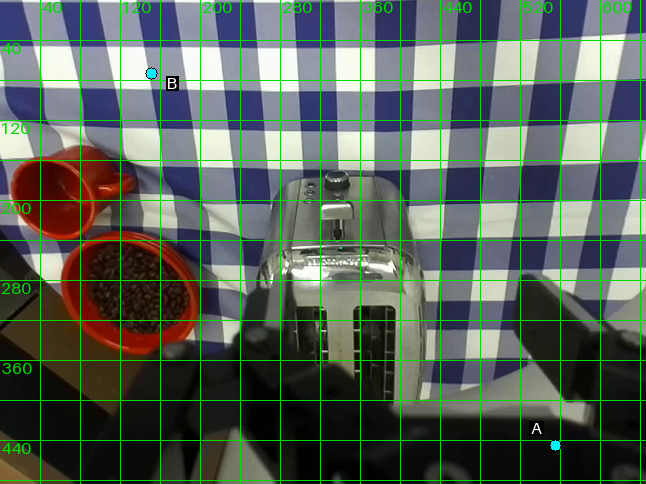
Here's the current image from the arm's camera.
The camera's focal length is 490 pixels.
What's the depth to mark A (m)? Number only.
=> 0.089
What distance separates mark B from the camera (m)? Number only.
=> 0.525
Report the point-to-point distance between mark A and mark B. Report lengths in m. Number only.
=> 0.537
